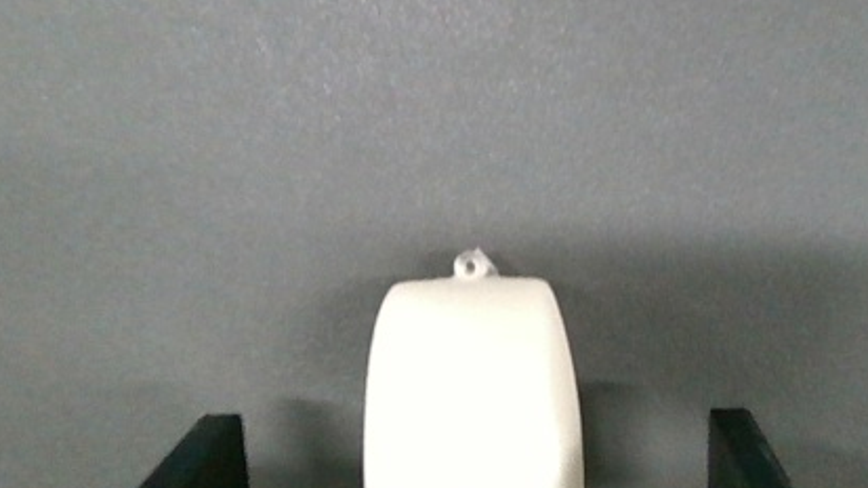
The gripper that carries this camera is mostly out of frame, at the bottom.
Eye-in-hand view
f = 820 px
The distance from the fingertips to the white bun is one inch.
